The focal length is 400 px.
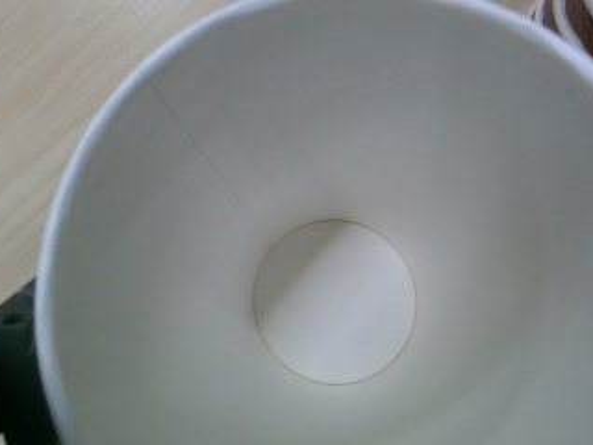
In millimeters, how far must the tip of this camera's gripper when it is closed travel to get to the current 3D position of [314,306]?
45

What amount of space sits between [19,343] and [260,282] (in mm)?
101

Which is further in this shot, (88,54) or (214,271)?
(88,54)

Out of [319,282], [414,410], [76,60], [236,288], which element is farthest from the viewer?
[76,60]

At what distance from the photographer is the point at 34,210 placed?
0.576 ft

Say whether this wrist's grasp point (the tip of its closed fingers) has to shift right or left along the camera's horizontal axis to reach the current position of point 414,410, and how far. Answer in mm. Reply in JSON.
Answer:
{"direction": "right", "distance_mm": 26}

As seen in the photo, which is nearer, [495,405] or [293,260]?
[495,405]

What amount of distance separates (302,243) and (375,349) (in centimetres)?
4.7

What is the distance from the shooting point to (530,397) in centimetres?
7.9

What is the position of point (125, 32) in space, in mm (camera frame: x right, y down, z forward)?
(-86, -95, 195)

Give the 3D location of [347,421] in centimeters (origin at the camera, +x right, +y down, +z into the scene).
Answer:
(1.4, 5.7, 11.5)

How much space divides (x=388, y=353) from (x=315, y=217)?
0.180 ft

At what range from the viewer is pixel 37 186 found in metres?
0.178

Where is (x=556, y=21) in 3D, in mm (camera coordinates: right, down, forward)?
(95, -74, 151)

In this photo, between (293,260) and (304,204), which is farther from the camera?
(293,260)

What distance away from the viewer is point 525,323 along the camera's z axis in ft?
0.282

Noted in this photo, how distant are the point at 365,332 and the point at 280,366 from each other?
0.033 meters

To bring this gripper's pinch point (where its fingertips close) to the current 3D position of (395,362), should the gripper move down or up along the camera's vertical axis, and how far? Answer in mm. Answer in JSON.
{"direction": "down", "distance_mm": 39}

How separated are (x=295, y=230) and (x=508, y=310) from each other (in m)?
0.084

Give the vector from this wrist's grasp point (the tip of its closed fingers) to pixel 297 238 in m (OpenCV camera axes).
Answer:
(-0.004, -0.001, 0.045)

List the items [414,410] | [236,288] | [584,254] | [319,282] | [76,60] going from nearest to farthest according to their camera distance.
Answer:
[584,254] < [414,410] < [236,288] < [319,282] < [76,60]

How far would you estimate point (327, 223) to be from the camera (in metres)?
0.159

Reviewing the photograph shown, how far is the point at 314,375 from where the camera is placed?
14.4 centimetres

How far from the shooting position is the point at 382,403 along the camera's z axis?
4.64 inches

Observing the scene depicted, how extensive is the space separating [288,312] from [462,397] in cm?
7.1

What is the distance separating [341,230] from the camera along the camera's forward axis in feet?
0.517

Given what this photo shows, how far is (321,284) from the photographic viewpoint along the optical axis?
15.4cm
